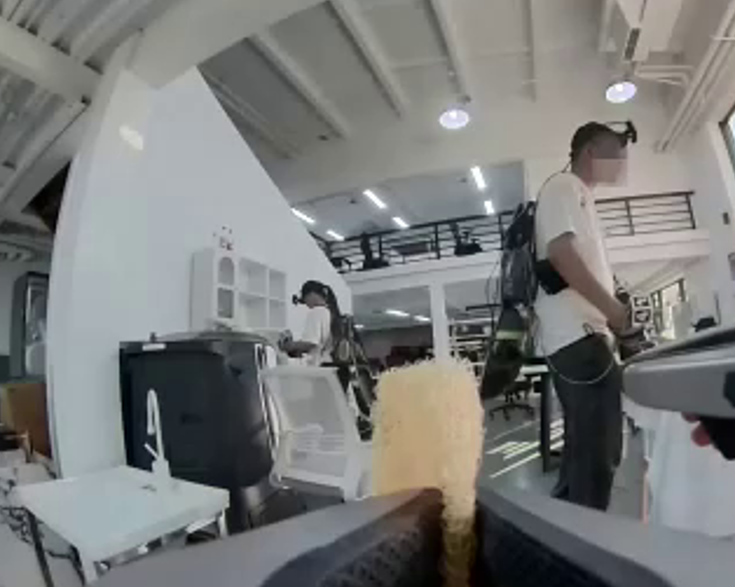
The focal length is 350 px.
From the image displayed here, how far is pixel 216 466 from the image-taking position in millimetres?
1399

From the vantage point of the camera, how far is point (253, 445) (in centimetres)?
158.1

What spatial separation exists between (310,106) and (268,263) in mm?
4356

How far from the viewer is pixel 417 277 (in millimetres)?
6980

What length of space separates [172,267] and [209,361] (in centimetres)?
173.8

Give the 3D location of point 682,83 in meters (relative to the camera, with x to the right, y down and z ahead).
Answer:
(4.855, -3.585, 3.737)

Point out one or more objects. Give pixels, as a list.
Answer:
- sponge (429, 433)

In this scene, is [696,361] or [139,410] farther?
[139,410]

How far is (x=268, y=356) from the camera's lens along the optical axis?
185.7 cm

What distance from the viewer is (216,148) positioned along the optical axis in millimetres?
3474

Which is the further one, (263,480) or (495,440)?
(495,440)

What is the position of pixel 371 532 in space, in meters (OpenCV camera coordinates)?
(-0.001, 0.059, 0.077)

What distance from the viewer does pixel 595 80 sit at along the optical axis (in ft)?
16.512

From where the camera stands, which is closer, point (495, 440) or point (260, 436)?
point (260, 436)

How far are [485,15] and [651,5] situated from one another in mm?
2532

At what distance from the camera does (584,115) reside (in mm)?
5474

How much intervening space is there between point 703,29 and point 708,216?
3.086 metres

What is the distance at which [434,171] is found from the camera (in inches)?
257.76
